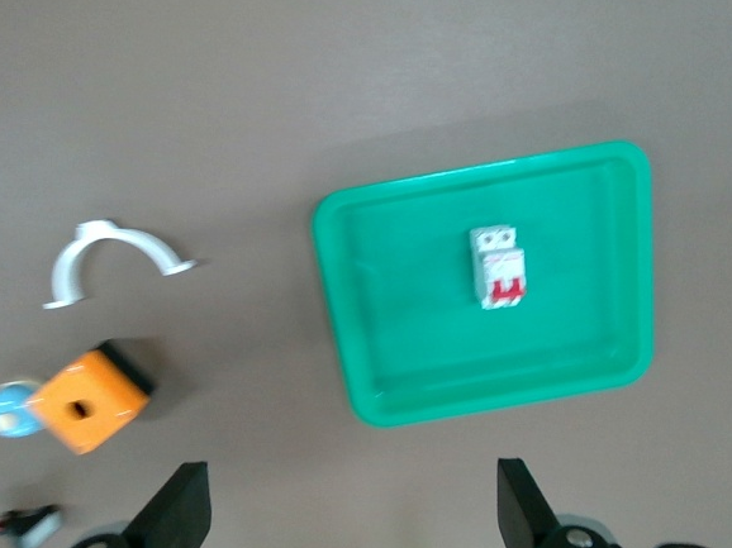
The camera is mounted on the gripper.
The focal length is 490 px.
How far past the fingertips, in the pointing direction, is the breaker at (497, 267)? [inches] Round it.
12 inches from the fingertips.
How far to the side of the end effector does the breaker at (497, 267) lie? [inches] Round it.
5 inches right.
tool tip to the green tray at (359, 352), distance please
[inches] Round it.
It's 14 inches.
